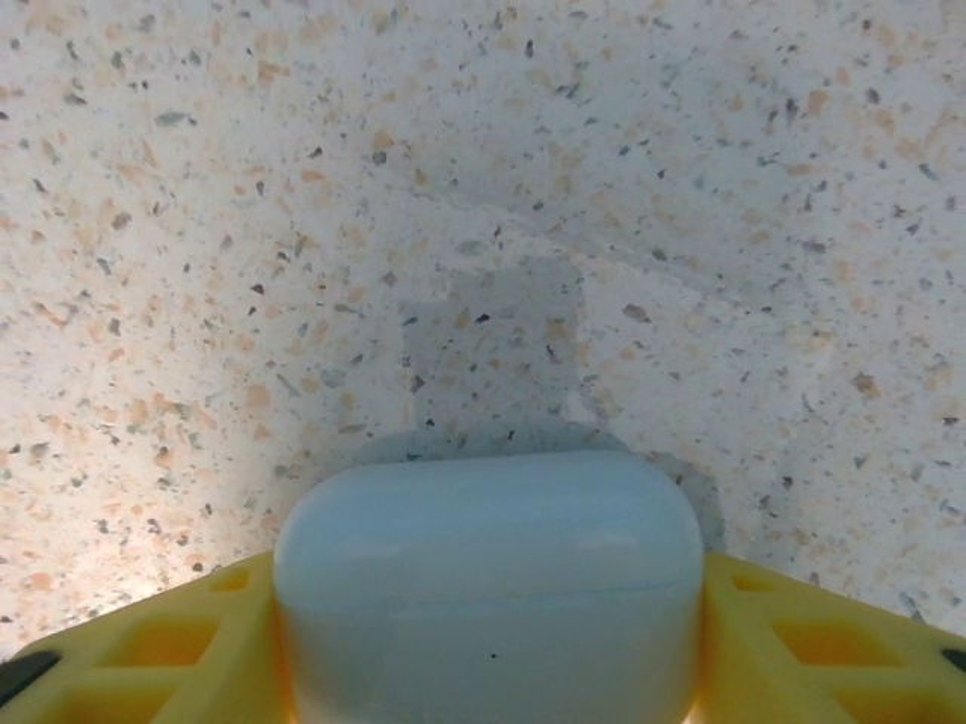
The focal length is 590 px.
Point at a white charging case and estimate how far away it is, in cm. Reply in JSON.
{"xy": [501, 589], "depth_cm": 7.4}
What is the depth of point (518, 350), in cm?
9.7
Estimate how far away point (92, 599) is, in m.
0.100
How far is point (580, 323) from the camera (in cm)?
9.7
